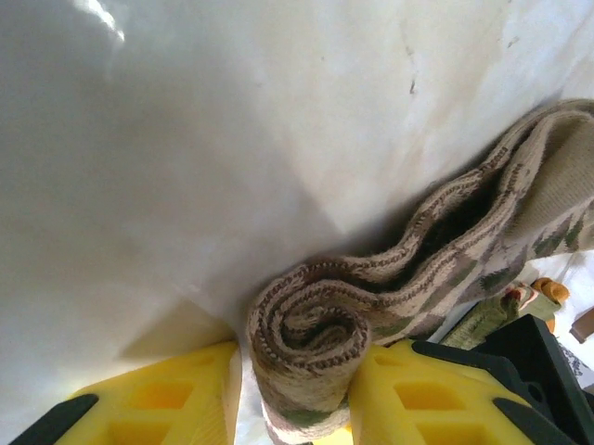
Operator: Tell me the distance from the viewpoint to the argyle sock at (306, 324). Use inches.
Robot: 3.2
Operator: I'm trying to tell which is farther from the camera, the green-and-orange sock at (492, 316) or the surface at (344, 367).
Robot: green-and-orange sock at (492, 316)
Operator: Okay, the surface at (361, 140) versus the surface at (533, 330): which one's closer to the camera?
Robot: surface at (361, 140)
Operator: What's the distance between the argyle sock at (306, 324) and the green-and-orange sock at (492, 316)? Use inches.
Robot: 7.0
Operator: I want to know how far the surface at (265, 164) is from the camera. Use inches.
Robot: 2.4
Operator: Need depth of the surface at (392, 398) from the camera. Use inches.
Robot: 2.5
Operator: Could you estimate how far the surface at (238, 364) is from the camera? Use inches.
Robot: 3.5
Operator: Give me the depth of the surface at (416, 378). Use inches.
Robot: 2.8
